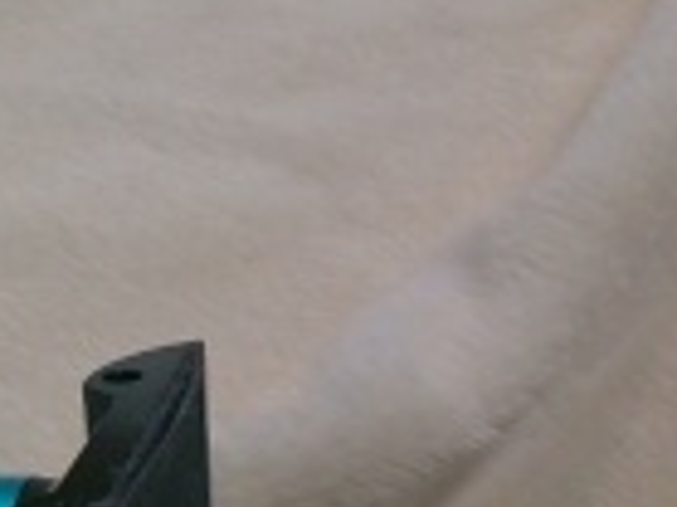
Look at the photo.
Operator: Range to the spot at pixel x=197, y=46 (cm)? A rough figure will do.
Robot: ~28 centimeters.
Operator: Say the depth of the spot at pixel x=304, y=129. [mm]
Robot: ~259 millimeters.
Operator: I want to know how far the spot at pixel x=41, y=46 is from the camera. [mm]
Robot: ~281 millimeters.
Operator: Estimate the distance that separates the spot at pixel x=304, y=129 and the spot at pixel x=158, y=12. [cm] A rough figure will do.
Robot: ~6 centimeters.
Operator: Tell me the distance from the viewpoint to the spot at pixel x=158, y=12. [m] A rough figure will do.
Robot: ~0.29 meters.
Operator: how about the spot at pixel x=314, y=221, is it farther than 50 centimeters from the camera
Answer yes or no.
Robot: No.
